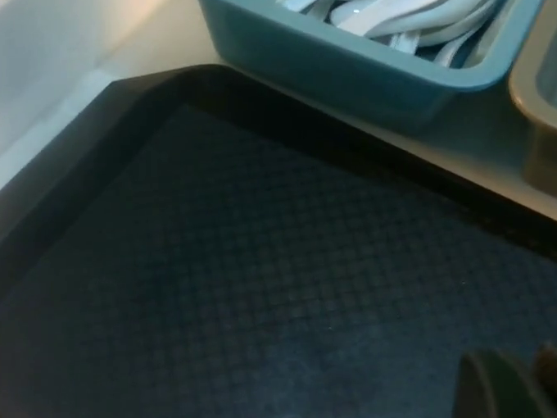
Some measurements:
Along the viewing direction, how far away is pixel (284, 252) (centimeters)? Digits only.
45.9
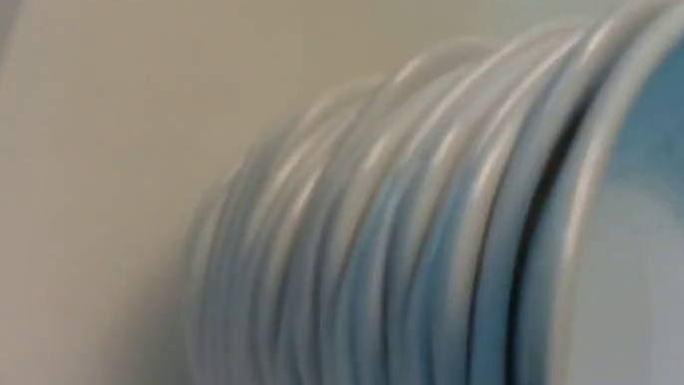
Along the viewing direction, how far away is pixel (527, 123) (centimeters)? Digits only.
13.8
